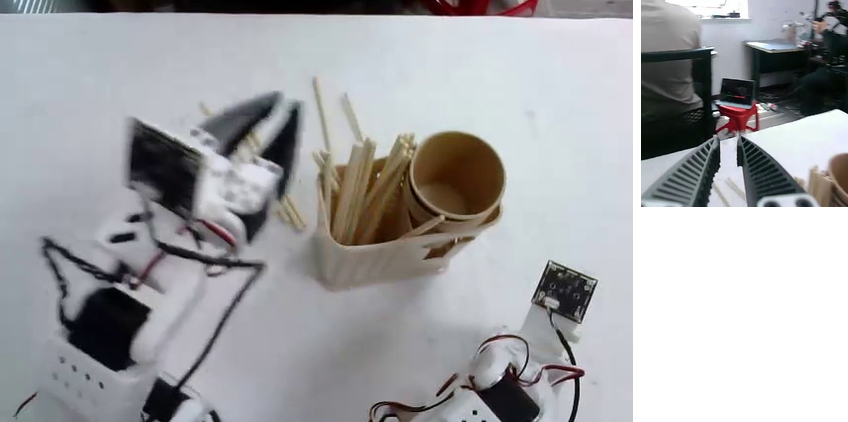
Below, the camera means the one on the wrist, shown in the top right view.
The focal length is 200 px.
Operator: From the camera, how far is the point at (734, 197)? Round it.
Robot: Its depth is about 38 cm.
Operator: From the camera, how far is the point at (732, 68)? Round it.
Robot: Its depth is about 222 cm.
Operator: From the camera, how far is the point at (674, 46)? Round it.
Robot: Its depth is about 63 cm.
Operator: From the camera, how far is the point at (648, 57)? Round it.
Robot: Its depth is about 56 cm.
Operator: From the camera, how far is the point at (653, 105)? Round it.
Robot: Its depth is about 67 cm.
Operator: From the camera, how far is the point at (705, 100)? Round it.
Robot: Its depth is about 76 cm.
